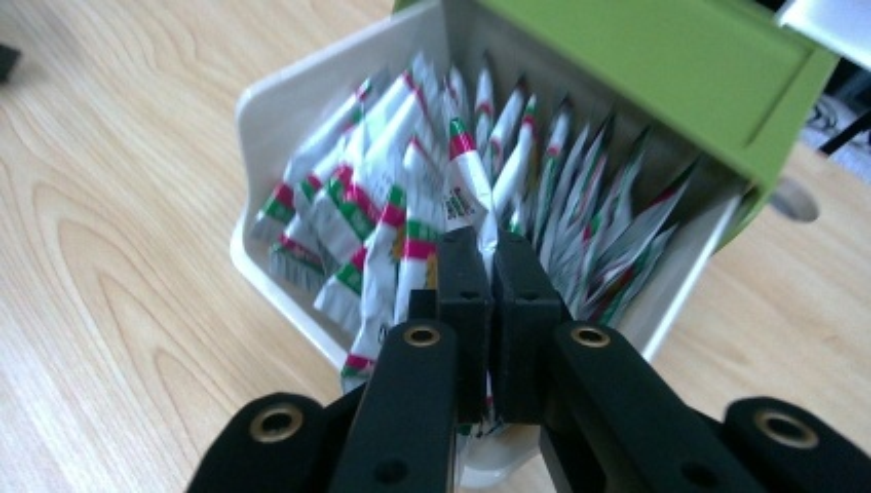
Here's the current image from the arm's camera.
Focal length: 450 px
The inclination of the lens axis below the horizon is 55 deg.
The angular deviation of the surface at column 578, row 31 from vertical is 86 deg.
